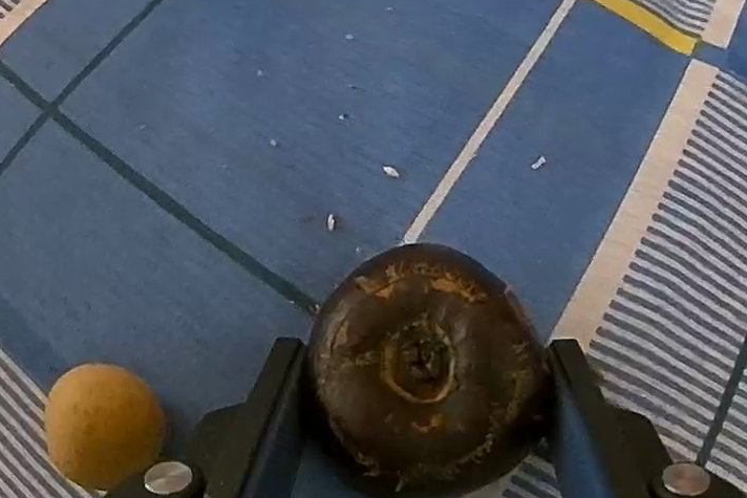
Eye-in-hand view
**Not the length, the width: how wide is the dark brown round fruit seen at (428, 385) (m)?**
That'd be about 0.039 meters.

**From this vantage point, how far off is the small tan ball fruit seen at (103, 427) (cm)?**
Its depth is about 9.8 centimeters.

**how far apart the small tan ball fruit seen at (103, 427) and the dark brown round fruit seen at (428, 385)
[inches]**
Roughly 2.3 inches.

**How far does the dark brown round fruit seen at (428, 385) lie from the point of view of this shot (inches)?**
The dark brown round fruit seen at (428, 385) sits about 4.0 inches away.

